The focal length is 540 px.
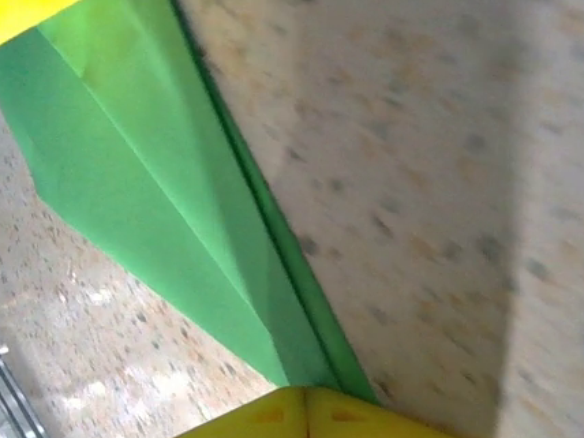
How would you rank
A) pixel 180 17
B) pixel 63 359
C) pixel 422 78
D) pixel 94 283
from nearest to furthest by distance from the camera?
1. pixel 422 78
2. pixel 180 17
3. pixel 94 283
4. pixel 63 359

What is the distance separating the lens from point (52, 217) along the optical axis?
0.549 ft

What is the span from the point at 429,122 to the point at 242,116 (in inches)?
1.38

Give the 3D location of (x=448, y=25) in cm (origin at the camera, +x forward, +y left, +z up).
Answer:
(5.8, -1.7, 2.1)

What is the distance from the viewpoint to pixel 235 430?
0.075 meters

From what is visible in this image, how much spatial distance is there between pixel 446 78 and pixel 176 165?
0.199ft

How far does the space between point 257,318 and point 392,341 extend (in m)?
0.030

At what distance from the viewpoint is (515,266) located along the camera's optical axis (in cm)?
6.0

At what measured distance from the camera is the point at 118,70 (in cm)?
11.0

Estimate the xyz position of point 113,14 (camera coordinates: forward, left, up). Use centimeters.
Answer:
(10.4, 3.5, 4.0)

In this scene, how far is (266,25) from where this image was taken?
78mm

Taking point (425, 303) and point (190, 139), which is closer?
point (425, 303)

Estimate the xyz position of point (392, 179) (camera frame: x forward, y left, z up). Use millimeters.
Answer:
(69, -13, 5)

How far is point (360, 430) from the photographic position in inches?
2.92

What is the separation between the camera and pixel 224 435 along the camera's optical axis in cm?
7.4

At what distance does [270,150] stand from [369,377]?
3.9 cm

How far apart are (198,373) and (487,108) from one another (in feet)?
0.302

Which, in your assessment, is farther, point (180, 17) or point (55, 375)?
point (55, 375)

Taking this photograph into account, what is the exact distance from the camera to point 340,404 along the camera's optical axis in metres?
0.082

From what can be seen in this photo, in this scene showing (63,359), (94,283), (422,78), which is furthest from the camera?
(63,359)

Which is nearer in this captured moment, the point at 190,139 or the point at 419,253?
the point at 419,253

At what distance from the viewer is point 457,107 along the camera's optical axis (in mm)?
60

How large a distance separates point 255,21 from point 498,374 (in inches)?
2.34
